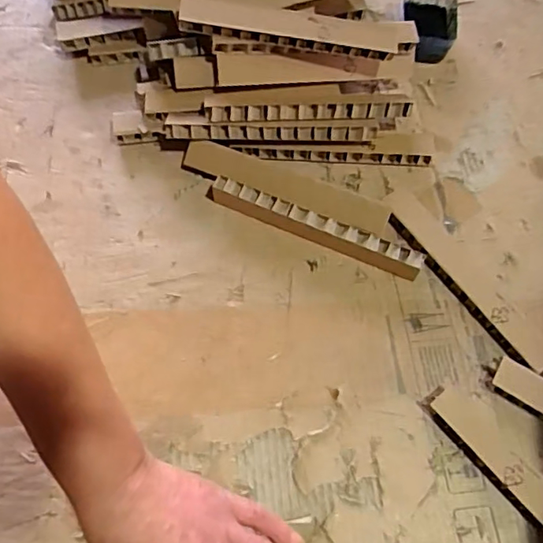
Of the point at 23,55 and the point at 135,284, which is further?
the point at 23,55

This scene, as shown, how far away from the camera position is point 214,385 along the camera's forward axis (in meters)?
0.45

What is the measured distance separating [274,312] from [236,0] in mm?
296

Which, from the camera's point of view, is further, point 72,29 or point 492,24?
point 492,24

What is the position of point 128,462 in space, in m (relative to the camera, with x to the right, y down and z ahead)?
(-0.093, 0.123, 0.350)

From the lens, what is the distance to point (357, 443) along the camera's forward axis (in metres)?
0.43

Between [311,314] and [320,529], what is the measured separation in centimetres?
17.1

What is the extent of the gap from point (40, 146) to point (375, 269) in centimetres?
35.4

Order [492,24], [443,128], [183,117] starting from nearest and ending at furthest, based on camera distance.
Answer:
1. [183,117]
2. [443,128]
3. [492,24]

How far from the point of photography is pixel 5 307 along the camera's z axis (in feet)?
1.00

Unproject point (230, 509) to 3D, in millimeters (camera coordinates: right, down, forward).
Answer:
(-28, 163, 372)

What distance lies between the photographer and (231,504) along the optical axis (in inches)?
14.76

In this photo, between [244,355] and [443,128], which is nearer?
[244,355]

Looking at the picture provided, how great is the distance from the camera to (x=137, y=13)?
0.55 metres

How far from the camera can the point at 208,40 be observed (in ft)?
1.69

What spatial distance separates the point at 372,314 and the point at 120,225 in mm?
249

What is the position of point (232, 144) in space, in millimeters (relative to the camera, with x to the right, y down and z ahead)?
(-38, -124, 528)

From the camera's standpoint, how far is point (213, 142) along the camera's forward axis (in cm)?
52.2

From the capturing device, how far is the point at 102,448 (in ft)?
1.11

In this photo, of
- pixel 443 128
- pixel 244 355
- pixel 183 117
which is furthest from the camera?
pixel 443 128

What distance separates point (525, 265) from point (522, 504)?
0.704 ft

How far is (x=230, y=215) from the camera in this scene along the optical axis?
1.717 ft

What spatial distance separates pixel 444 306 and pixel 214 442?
0.764 ft
